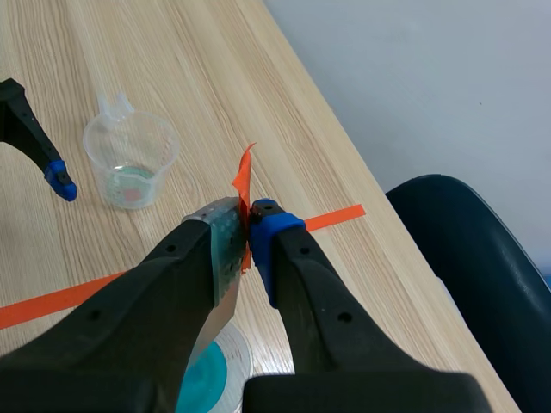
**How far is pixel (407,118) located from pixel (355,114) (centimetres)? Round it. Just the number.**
16

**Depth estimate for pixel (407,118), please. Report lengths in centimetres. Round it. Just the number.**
103

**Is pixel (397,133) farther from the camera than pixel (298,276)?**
Yes

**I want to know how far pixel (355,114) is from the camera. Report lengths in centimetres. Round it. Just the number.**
105

